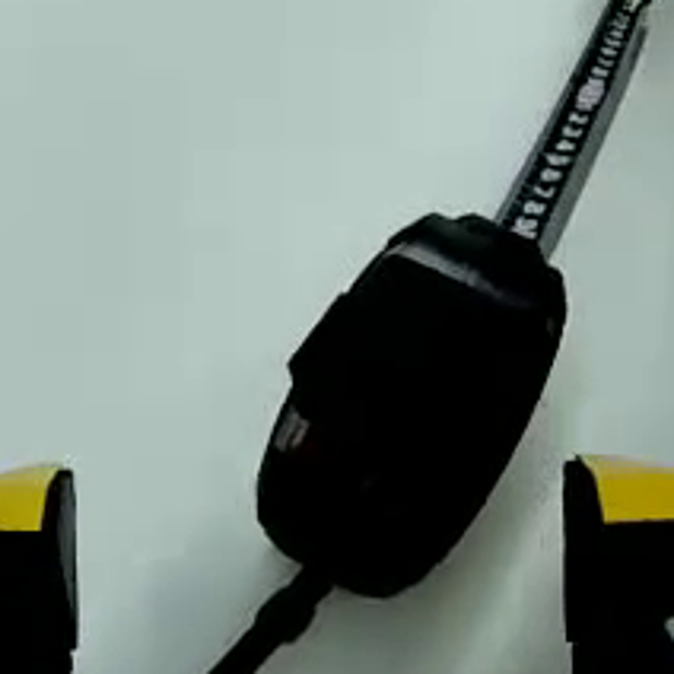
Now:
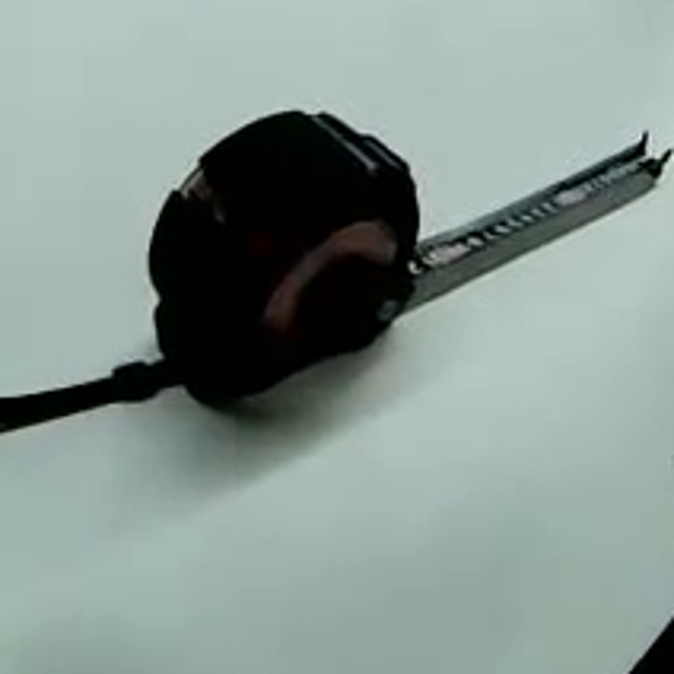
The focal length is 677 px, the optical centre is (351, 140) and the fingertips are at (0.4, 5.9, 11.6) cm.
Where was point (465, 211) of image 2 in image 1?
[494, 162]
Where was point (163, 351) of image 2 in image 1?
[295, 565]
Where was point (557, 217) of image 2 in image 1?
[593, 124]
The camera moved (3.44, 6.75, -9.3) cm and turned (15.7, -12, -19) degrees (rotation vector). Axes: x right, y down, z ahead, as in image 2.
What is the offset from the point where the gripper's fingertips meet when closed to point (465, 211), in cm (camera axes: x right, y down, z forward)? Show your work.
Same point in image 1: (494, 162)
Lens distortion: small
With the camera's turn undone = (494, 162) rotated by (-15.7, 12, 19) degrees = (613, 438)
Parallax in y = 438 − 211 = 227 px
Pixels from centre = 438 − 140 = 298 px
Depth = (focal length × move down − pixels from centre × move ahead) / parallax = (677 × 6.75 − 298 × (-9.3)) / 227 = (4569.75 − (-2771.4)) / 227 = 7341.15 / 227 = 32.3 cm
Right of the camera ≈ 5.6 cm
Down from the camera ≈ 3.4 cm
Offset = (right, down, depth) − fingertips = (5.6, 3.4, 32.3) − (0.4, 5.9, 11.6) = (5.2, -2.5, 20.7) cm
Is that point where the fingertips would close? no
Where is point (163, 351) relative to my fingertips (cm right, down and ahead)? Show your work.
Same point in image 1: (295, 565)
Lens distortion: too large to triangulate
Estimated depth ≈ 20.9 cm
Right of the camera ≈ -6.1 cm
Down from the camera ≈ 6.9 cm
Offset = (right, down, depth) − fingertips = (-6.1, 6.9, 20.9) − (0.4, 5.9, 11.6) = (-6.5, 1.0, 9.3) cm
Is that point where the fingertips would close? no
